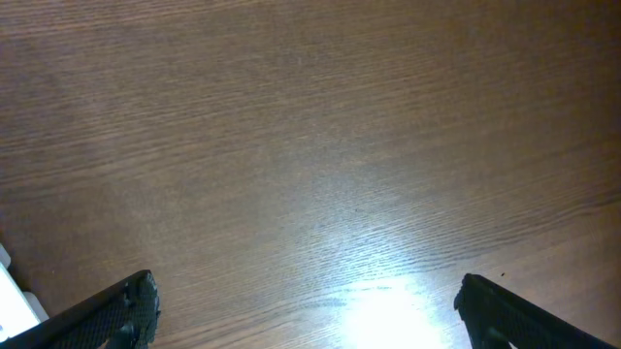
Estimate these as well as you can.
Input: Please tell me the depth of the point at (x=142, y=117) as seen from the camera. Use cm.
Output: The point at (x=142, y=117) is at a depth of 23.1 centimetres.
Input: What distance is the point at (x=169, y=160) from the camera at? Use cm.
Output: The depth of the point at (x=169, y=160) is 24.1 centimetres.
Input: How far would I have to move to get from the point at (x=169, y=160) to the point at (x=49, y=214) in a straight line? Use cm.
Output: The estimated distance from the point at (x=49, y=214) to the point at (x=169, y=160) is 9.3 centimetres.
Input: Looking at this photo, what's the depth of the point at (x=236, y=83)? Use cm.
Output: The point at (x=236, y=83) has a depth from the camera of 24.3 centimetres.
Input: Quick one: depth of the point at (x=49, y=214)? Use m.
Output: The point at (x=49, y=214) has a depth from the camera of 0.227 metres.
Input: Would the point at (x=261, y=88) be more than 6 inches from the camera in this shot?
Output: Yes
